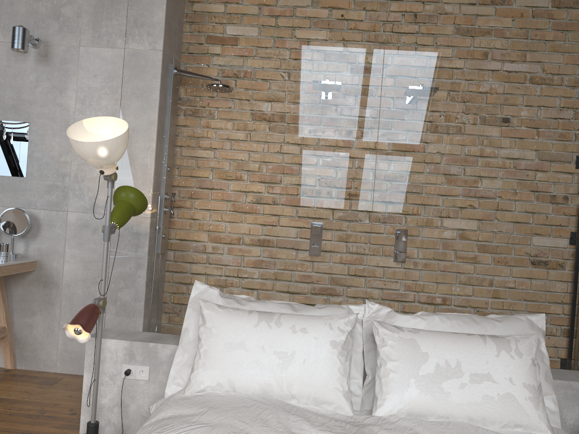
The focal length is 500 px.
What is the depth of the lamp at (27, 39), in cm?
332.8
